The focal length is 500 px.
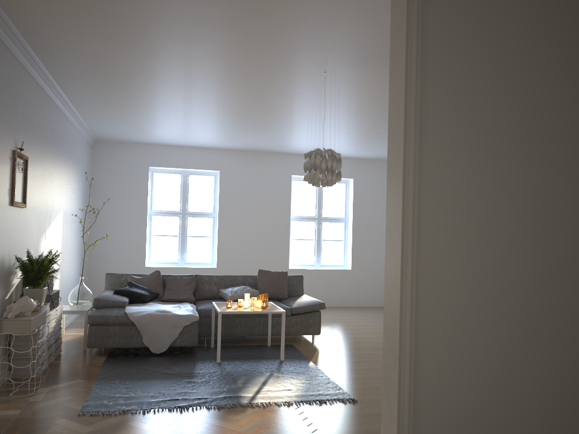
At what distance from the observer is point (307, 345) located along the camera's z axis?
5834 mm

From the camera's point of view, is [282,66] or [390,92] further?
[282,66]

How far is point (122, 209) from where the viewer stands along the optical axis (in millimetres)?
8456

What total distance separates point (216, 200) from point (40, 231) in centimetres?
406

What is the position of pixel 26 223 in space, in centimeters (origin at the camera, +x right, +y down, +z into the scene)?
(-245, -1, 468)

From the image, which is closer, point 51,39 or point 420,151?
point 420,151

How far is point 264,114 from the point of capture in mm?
6319

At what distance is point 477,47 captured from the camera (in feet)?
6.55

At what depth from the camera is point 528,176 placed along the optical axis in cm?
204

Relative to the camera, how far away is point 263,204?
356 inches

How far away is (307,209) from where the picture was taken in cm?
949

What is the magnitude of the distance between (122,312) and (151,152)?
13.4ft

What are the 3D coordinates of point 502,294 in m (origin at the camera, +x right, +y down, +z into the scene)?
(0.85, 0.28, 2.00)

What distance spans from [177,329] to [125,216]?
388 centimetres

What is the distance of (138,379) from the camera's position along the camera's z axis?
4259mm

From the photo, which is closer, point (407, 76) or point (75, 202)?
point (407, 76)

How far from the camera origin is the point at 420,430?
1.91 meters

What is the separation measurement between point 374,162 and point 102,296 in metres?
5.85

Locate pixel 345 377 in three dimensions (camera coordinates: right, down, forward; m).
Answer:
(0.51, 1.38, 4.53)

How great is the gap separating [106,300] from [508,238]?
4416 mm

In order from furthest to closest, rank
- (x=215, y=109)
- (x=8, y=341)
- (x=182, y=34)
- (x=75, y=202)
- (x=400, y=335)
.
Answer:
(x=75, y=202) > (x=215, y=109) > (x=8, y=341) > (x=182, y=34) > (x=400, y=335)

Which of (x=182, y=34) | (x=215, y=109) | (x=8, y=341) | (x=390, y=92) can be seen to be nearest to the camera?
(x=390, y=92)

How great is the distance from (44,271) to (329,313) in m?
5.04
